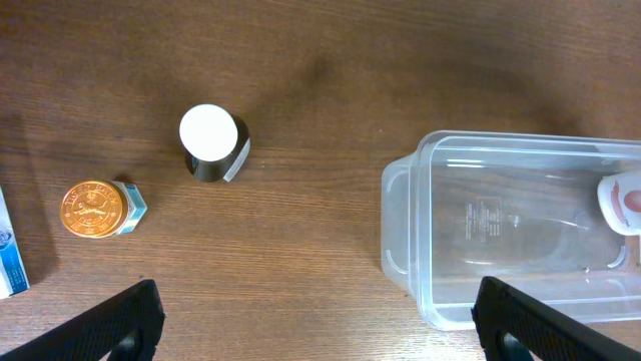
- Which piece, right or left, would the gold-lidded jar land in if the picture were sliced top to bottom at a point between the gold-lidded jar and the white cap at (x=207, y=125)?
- left
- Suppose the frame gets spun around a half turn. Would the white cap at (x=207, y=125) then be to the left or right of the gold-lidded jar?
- left
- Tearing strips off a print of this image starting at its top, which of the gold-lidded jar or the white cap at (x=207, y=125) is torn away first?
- the white cap
